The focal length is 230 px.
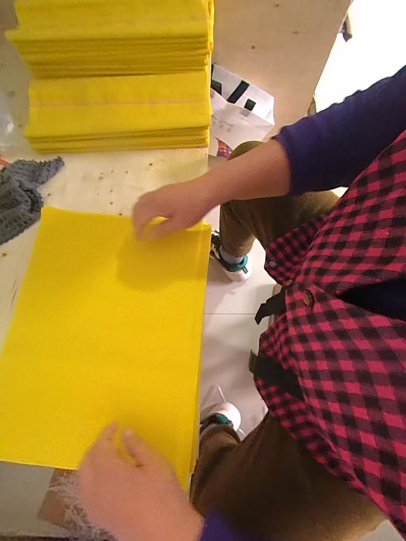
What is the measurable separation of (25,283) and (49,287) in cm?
3.6

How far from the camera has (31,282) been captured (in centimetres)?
36.4

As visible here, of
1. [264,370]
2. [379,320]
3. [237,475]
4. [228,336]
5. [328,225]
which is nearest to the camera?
[379,320]

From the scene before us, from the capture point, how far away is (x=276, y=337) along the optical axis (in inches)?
14.18

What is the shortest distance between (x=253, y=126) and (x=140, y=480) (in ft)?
3.065

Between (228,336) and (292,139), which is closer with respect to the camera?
(292,139)

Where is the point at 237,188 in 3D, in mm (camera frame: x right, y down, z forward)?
(45, -108, 311)

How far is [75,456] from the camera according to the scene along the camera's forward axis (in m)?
0.302

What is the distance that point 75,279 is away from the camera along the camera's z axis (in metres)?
0.370

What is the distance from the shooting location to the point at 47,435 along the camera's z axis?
307 mm

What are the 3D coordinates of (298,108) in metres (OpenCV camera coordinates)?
(0.357, -0.608, 0.878)

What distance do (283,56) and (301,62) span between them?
2.58 inches

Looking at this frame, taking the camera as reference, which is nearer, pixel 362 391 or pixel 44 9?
pixel 362 391

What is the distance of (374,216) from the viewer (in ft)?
0.636

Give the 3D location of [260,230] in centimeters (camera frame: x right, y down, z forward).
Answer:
(11.9, -8.3, 48.4)

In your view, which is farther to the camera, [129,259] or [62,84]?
[62,84]

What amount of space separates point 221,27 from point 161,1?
0.322 m

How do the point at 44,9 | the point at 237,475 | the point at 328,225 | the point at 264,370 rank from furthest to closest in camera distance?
the point at 44,9, the point at 264,370, the point at 237,475, the point at 328,225

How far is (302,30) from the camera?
2.246ft

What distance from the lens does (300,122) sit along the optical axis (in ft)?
0.957

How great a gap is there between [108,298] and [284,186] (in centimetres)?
30.8

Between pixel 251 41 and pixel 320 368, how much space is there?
92.3cm

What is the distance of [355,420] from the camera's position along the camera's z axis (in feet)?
0.567
